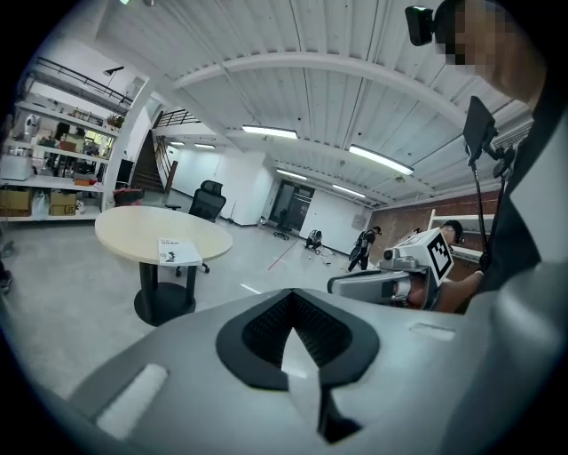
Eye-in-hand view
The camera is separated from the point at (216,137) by 152.5 inches.
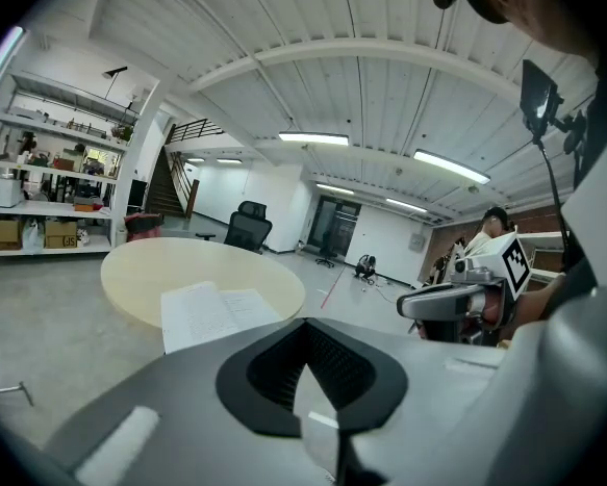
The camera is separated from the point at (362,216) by 205.5 inches.
